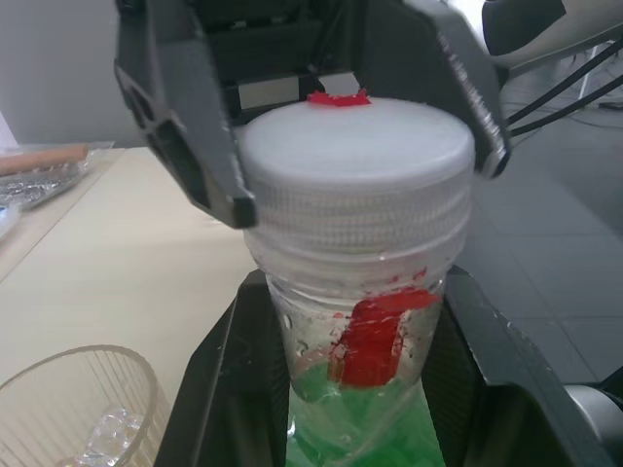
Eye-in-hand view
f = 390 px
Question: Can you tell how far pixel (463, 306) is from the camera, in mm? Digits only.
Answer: 64

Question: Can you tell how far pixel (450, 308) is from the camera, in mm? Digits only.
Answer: 64

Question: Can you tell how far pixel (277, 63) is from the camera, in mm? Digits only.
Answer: 106

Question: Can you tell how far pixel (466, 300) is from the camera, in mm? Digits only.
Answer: 65

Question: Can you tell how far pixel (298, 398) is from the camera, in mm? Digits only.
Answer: 73

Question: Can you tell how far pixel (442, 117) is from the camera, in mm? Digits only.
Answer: 58

